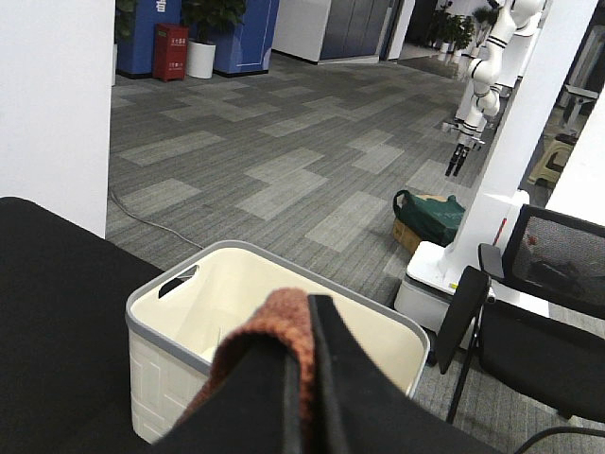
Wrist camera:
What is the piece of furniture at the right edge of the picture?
It is an office chair with a mesh back.
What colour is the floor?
Shades of grey
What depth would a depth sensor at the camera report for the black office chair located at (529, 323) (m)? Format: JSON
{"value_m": 1.62}
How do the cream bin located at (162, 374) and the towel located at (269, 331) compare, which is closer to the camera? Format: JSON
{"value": "towel"}
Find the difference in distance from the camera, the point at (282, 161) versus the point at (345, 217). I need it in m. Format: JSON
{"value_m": 0.67}
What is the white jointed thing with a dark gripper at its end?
It is a robot arm.
